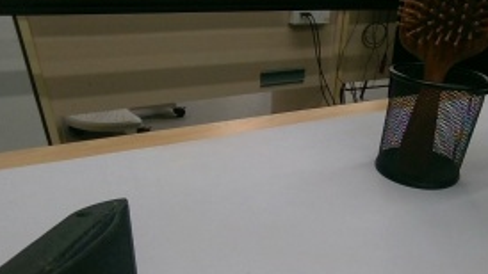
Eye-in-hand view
width of the cup? Give it in metres. Round it.
0.08m
Estimate the distance from the camera to the cup. Give it in metres. Round it.
0.33m
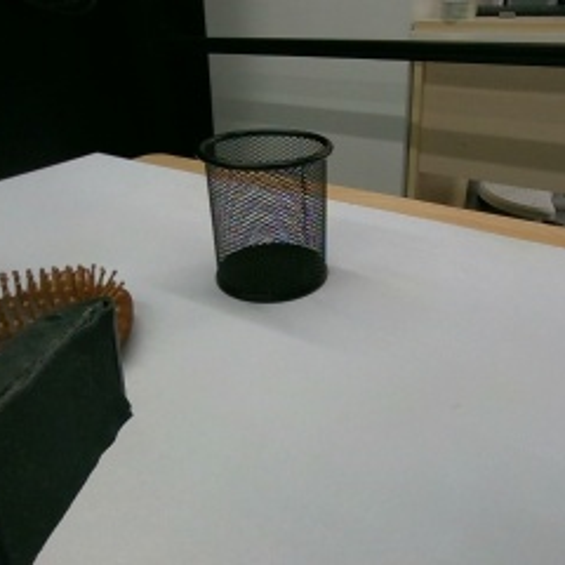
Estimate the distance from the camera to the cup at (264, 163). Give it in metres. Round it.
0.30m
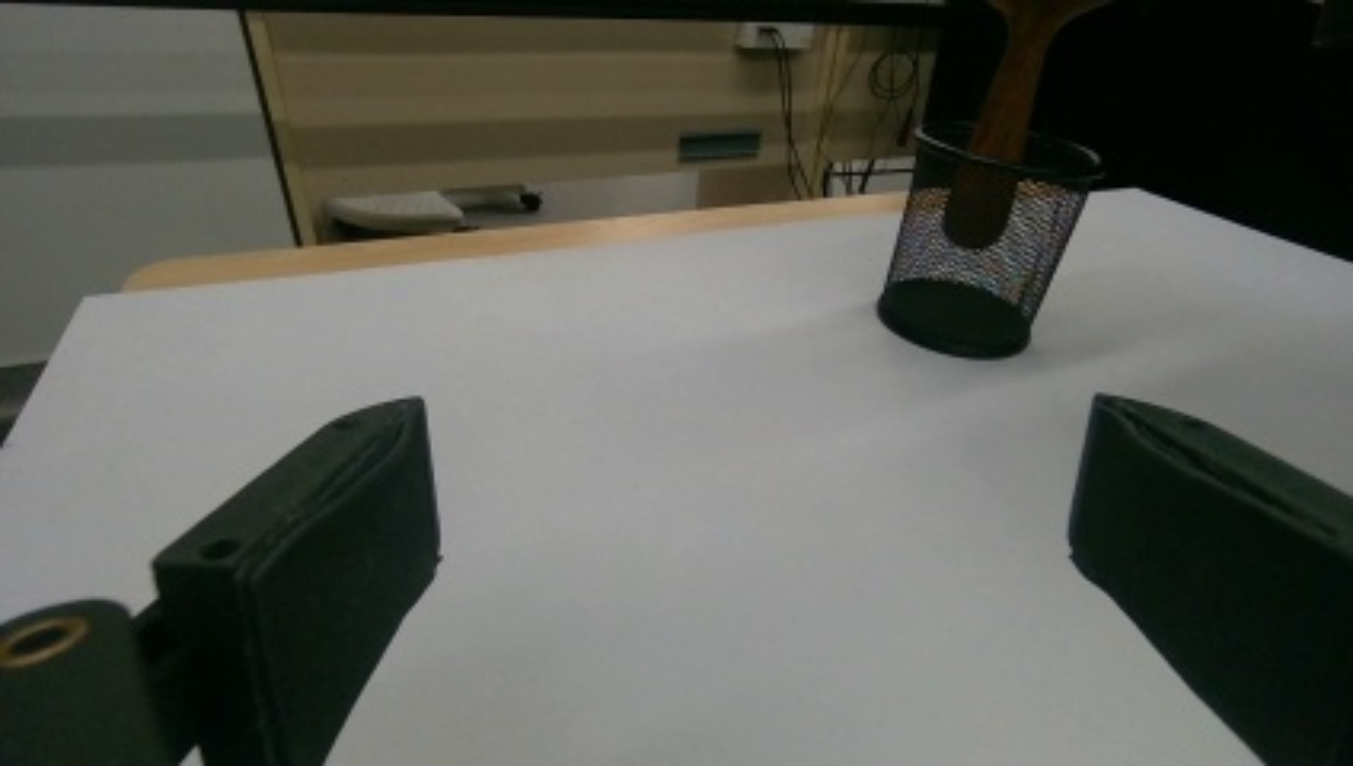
Estimate the distance from the camera to the cup. Give it in metres. Round it.
0.35m
